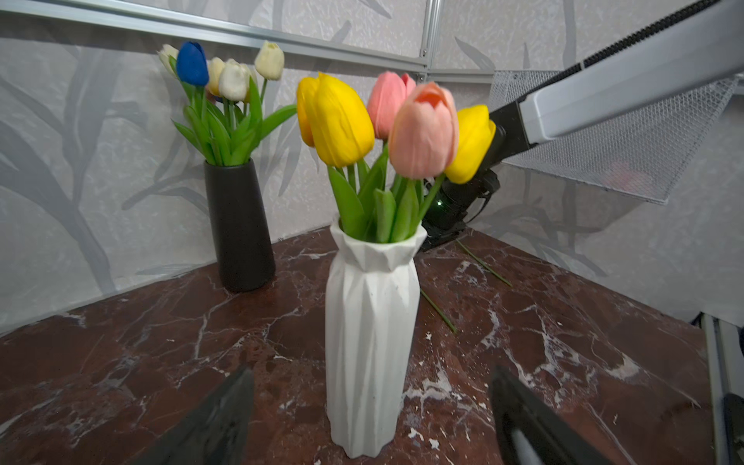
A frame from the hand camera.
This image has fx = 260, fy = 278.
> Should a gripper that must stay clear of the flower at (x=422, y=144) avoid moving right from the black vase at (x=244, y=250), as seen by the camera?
Yes.
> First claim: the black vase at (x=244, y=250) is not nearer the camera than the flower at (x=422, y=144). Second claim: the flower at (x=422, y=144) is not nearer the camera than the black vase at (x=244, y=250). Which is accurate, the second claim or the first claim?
The first claim.
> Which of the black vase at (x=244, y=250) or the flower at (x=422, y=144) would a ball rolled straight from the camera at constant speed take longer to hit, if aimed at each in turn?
The black vase.
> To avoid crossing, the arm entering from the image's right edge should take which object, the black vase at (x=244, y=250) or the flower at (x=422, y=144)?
The flower.
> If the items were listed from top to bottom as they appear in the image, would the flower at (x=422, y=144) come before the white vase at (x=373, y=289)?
Yes.
